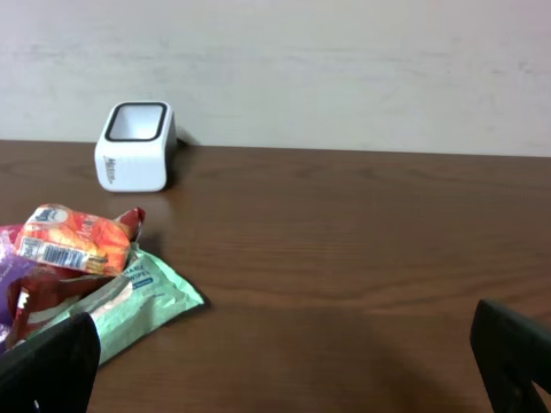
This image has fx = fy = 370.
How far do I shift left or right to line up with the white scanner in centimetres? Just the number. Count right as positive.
-17.2
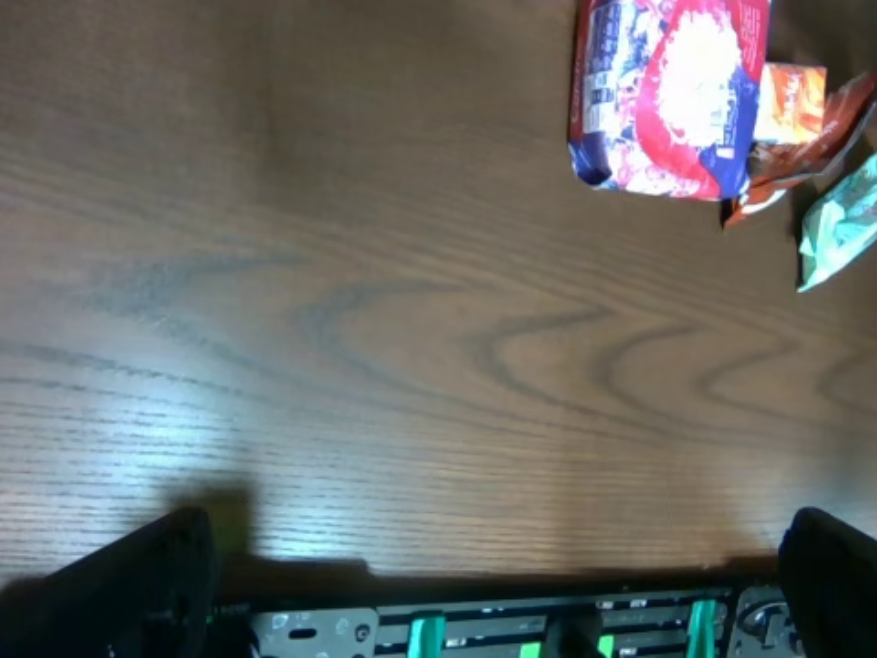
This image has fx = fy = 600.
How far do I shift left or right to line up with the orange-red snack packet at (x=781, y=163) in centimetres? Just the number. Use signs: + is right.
21.0
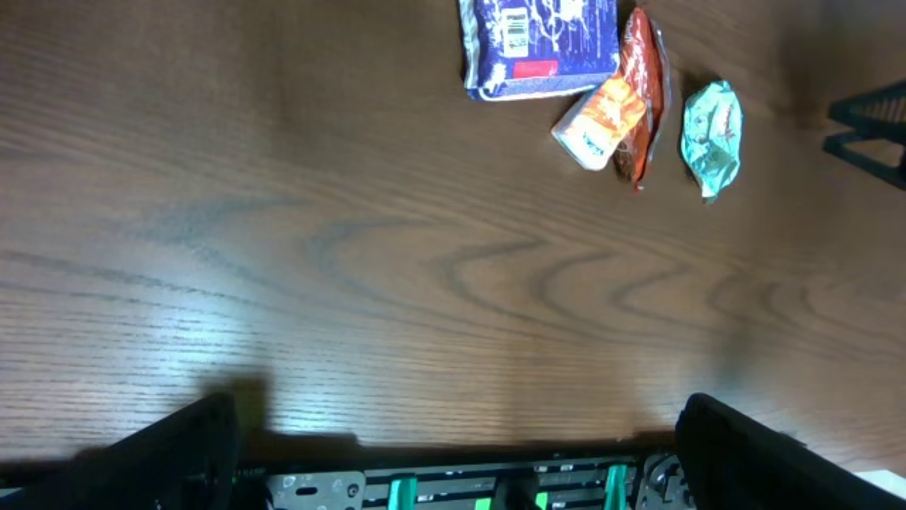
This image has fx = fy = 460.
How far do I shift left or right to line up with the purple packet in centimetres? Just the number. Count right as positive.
6.6
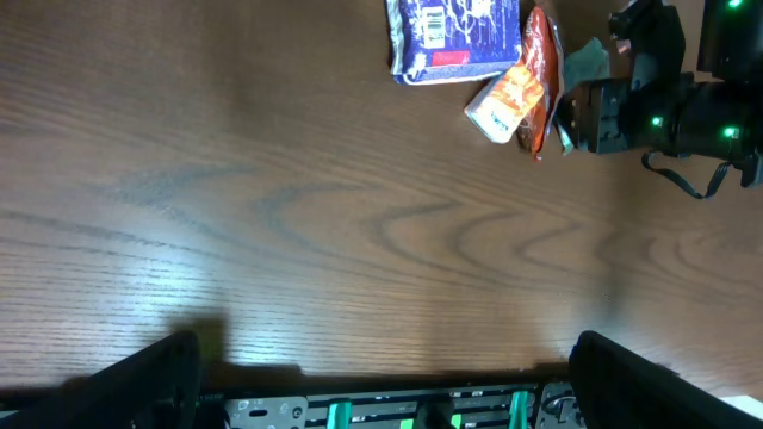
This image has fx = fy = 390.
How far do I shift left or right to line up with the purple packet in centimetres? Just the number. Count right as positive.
6.6
